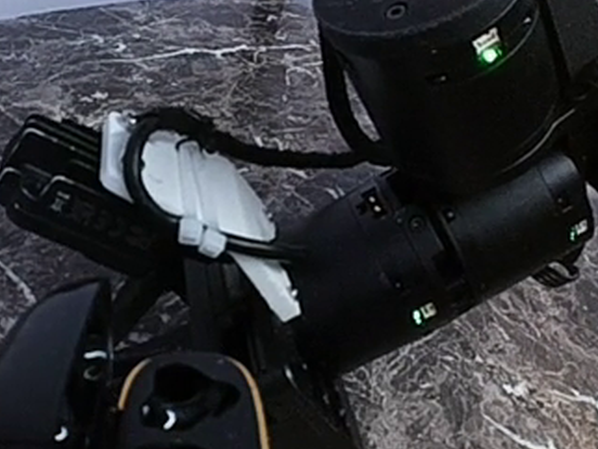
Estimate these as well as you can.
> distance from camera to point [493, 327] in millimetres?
389 mm
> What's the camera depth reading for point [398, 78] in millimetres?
145 mm
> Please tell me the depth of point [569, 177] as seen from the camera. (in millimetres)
183 mm
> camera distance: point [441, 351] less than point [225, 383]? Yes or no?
no
